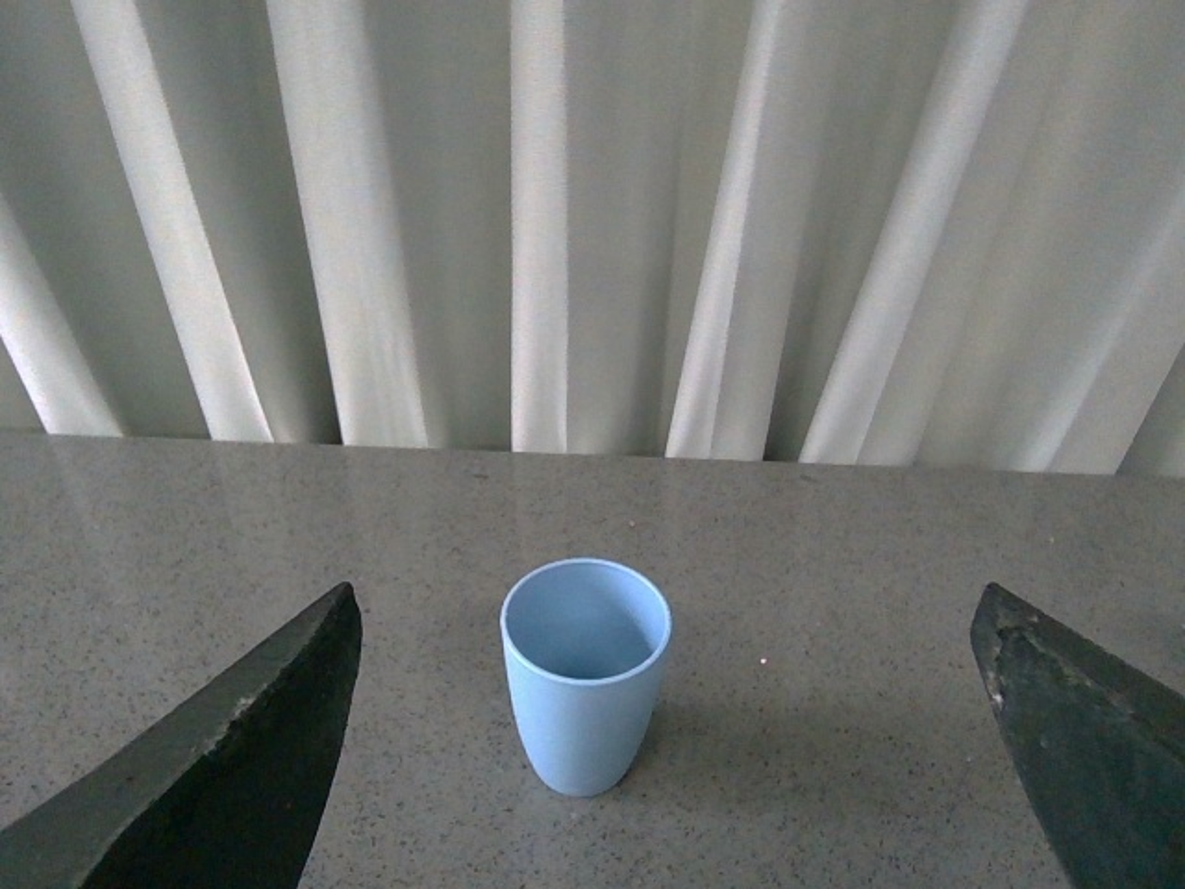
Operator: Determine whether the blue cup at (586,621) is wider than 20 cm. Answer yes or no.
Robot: No
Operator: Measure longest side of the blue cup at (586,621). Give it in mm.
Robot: 117 mm end to end.
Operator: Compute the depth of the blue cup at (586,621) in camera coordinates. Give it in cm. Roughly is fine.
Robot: Around 39 cm.
